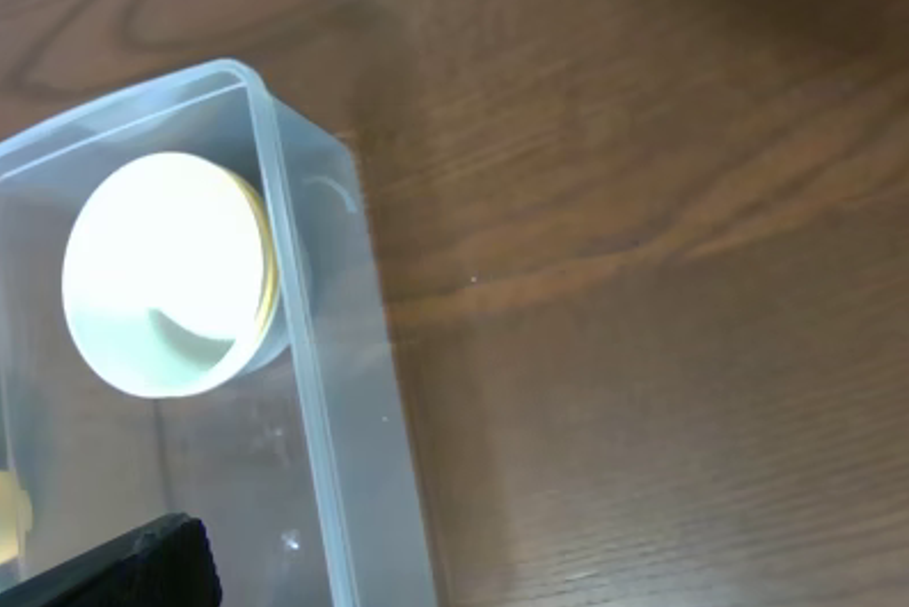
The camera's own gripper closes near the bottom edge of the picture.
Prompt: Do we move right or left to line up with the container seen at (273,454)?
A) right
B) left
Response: B

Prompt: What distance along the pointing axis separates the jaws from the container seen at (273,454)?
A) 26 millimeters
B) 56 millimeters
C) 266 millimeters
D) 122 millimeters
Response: C

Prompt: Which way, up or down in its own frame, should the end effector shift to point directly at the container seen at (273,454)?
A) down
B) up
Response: A

